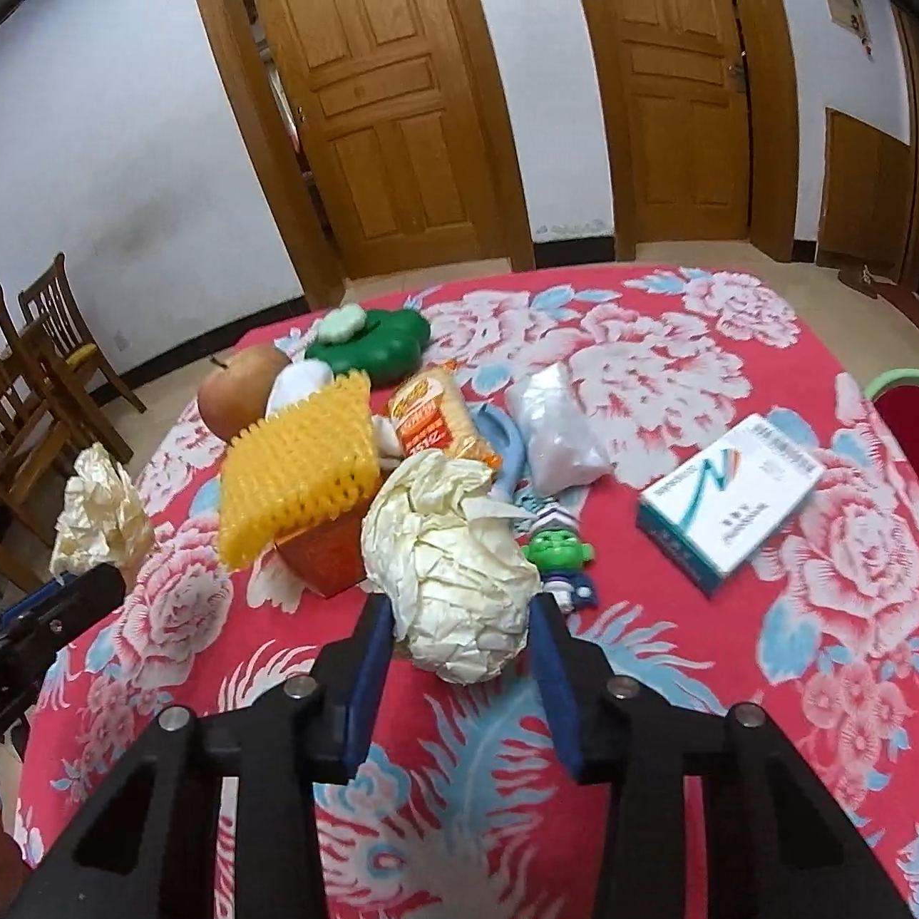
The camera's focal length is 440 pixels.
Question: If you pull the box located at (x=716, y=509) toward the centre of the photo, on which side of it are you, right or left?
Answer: Left

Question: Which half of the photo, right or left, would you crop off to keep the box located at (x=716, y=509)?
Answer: Left

